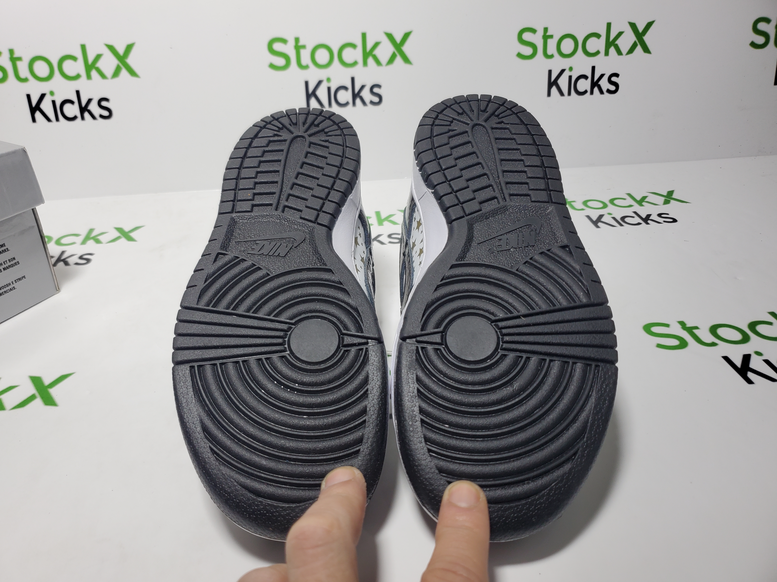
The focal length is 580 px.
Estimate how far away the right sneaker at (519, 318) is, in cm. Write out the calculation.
Edge pixels: (519, 105), (491, 539)
Actual size across the line of sight ≈ 28.3 cm
Size in pixels = √((519 − 491)² + (539 − 105)²) = 435 px
Depth = focal length × actual size / size in pixels = 580 × 28.3 / 435 = 37.7 cm
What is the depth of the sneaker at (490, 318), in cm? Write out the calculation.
Edge pixels: (523, 107), (492, 539)
Actual size across the line of sight ≈ 28.1 cm
Size in pixels = √((523 − 492)² + (539 − 107)²) = 433 px
Depth = focal length × actual size / size in pixels = 580 × 28.1 / 433 = 37.6 cm
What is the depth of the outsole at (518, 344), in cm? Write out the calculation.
Edge pixels: (521, 108), (493, 541)
Actual size across the line of sight ≈ 28.2 cm
Size in pixels = √((521 − 493)² + (541 − 108)²) = 434 px
Depth = focal length × actual size / size in pixels = 580 × 28.2 / 434 = 37.7 cm
